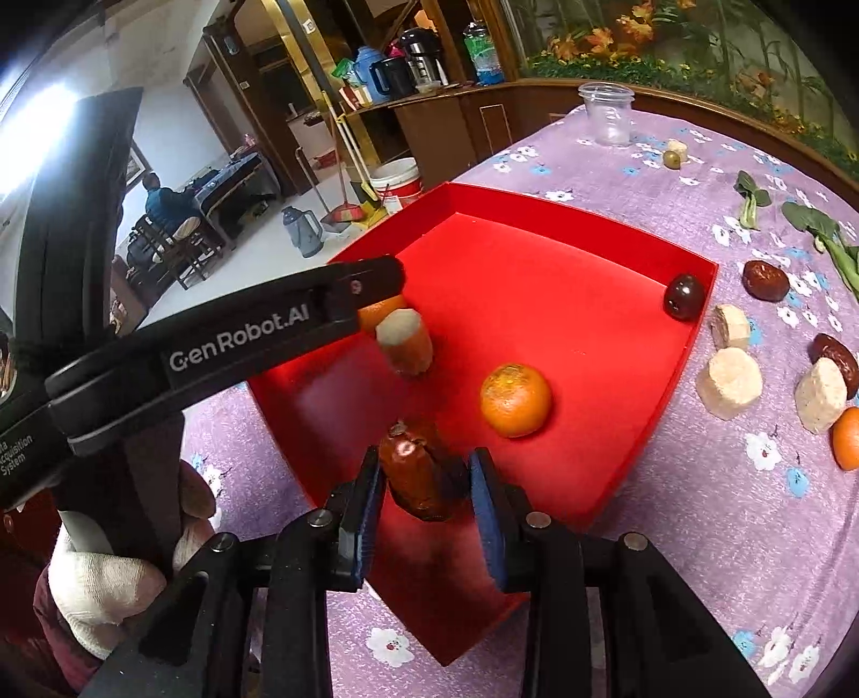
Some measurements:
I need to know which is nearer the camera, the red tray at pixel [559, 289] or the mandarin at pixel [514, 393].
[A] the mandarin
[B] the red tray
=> A
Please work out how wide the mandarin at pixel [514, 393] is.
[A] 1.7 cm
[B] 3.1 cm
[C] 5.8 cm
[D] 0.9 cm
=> B
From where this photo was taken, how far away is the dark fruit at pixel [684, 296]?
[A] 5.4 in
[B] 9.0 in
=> A
